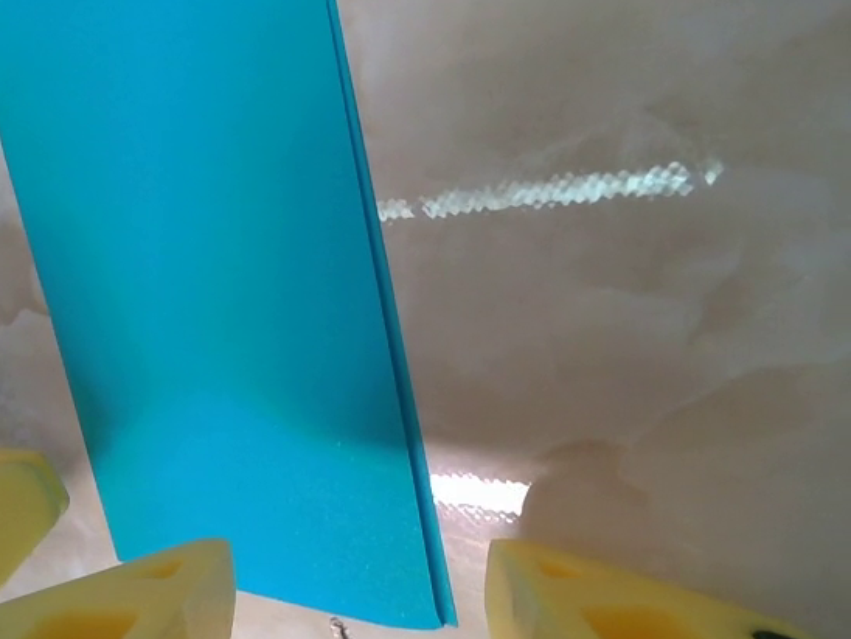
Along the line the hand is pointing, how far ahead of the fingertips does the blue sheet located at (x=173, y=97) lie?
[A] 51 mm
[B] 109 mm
A
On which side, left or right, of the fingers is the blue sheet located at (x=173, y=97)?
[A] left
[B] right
A
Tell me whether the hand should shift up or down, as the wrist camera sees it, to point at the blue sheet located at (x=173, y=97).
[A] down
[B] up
B
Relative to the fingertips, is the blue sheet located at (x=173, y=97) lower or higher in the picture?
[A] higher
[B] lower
A
